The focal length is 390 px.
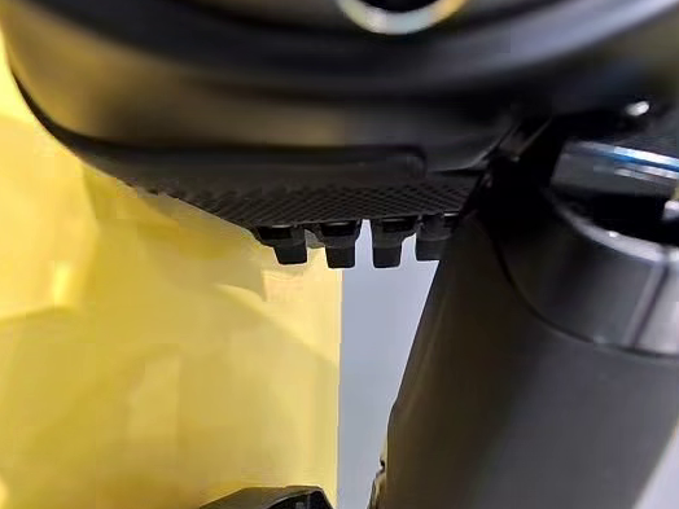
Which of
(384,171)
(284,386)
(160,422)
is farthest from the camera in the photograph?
(284,386)

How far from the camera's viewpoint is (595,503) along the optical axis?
5.9cm

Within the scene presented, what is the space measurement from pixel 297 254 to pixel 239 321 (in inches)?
3.06

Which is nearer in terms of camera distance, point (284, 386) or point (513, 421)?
point (513, 421)

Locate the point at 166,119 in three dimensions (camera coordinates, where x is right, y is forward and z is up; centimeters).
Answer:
(-2.4, 5.7, 1.9)

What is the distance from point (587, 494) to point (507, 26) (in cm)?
6.8

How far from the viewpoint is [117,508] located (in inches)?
5.17

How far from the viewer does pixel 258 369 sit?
0.724 ft

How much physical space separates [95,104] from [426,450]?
7.7 cm

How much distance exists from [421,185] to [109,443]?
0.129m

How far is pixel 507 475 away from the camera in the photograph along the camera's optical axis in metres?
0.061

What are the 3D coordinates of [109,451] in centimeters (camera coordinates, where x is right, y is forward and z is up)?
(-7.3, 13.1, -6.3)

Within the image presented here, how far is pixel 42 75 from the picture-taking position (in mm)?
53

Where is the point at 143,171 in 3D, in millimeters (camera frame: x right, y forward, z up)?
(-30, 63, 13)

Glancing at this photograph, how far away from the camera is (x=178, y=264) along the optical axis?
0.546 feet

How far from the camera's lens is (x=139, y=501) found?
0.140m

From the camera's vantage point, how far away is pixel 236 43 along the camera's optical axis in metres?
0.048

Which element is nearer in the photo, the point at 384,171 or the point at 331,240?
the point at 384,171

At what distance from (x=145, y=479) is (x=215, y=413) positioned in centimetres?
4.1

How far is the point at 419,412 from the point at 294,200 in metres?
0.049

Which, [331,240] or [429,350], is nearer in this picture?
[429,350]

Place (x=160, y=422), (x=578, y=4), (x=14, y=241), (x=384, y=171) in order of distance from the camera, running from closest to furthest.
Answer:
1. (x=578, y=4)
2. (x=384, y=171)
3. (x=14, y=241)
4. (x=160, y=422)

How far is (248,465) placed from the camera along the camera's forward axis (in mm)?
203
